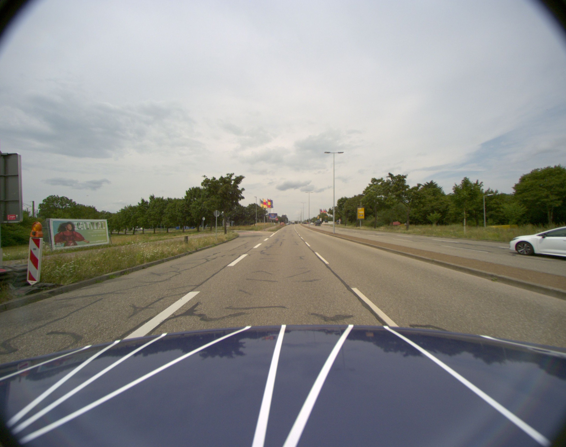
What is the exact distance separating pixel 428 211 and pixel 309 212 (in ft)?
108

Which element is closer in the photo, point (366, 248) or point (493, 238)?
point (366, 248)

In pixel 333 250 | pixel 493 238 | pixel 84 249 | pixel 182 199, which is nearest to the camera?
pixel 333 250

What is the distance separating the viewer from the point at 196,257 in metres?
11.0

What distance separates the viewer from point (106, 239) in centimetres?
1406

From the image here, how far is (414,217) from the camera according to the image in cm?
6407

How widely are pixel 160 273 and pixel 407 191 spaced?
3221 centimetres

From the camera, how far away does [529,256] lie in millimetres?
9256

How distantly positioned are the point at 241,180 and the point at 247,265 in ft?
60.9

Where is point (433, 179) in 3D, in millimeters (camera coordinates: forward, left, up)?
(71474, -53724, 16784)

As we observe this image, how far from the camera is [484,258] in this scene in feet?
28.0

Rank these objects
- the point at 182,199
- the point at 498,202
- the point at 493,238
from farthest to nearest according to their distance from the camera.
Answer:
the point at 182,199, the point at 498,202, the point at 493,238

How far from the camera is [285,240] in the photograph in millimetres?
18078

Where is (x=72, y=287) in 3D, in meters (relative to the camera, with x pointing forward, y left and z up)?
(5.35, 5.70, -1.66)

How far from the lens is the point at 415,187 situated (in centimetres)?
2847

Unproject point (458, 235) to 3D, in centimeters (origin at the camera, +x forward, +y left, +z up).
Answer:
(2057, -1807, -104)

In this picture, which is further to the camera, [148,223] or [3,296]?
[148,223]

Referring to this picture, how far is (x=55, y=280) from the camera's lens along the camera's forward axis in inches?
215

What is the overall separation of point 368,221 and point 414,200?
3535cm

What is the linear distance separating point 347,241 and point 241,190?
638 inches

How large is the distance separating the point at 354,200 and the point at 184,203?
46.9 m

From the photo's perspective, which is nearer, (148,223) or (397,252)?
(397,252)

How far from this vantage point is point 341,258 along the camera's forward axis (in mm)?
8691
